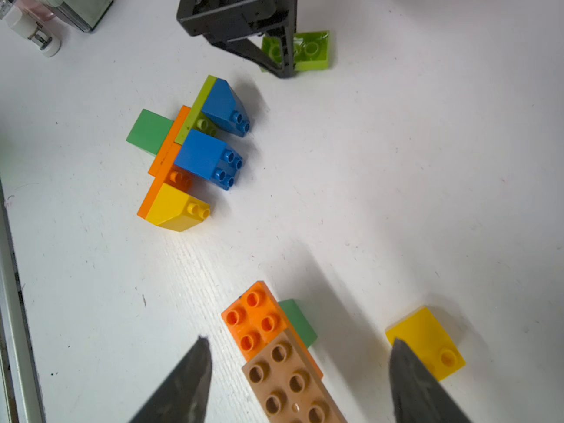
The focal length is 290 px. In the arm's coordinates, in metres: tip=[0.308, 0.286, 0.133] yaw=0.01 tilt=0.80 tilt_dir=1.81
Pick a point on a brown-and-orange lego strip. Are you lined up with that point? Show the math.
Brown-and-orange lego strip: pixel (296, 396)
Where the gripper would land if lowered vertically: (333, 321)
Offset right in the image ~ -0.014 m
Offset up in the image ~ -0.030 m
Image right, in the arm's axes = (cos(yaw), sin(yaw)) = (cos(0.01), sin(0.01)) = (1.000, 0.010)
Image up, in the arm's axes = (-sin(yaw), cos(yaw)) = (-0.010, 1.000)
Move = offset right * image right + offset up * image up = -0.014 * (1.000, 0.010) + (-0.030) * (-0.010, 1.000) = (-0.014, -0.030) m
New position = tip + move = (0.308, 0.286) + (-0.014, -0.030) = (0.294, 0.256) m
Distance to move = sqrt((-0.014)**2 + (-0.030)**2) = 0.033 m
Lined up (within 0.02 m)? 0.033 >= 0.02, so no
